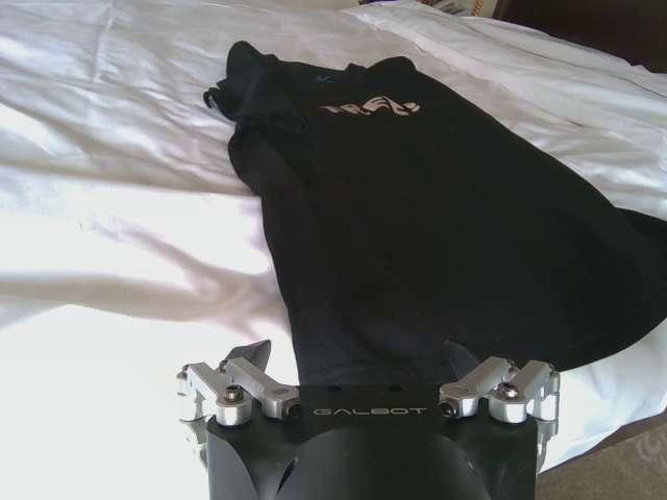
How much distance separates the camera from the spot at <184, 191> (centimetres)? The camera is 31.5 centimetres from the spot at <184, 191>.
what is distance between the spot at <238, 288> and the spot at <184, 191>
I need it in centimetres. I'd say 9.3 centimetres.
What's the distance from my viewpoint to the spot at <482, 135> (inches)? About 22.5 inches.
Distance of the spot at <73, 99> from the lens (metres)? It's 0.441 metres away.
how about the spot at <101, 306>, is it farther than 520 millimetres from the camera nope
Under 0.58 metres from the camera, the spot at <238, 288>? yep
